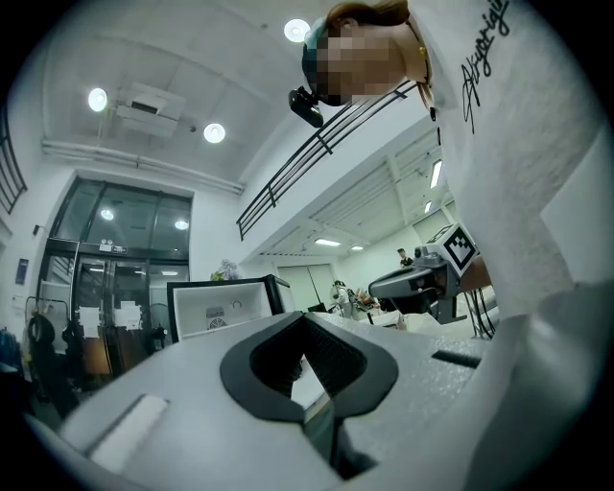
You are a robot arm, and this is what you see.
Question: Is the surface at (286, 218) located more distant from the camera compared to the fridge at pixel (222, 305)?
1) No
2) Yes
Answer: 2

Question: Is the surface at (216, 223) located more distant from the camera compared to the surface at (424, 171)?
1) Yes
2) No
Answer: 1

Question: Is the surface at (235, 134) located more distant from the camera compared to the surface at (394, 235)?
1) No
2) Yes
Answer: 1

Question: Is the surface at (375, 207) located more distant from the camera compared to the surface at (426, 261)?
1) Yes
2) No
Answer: 1

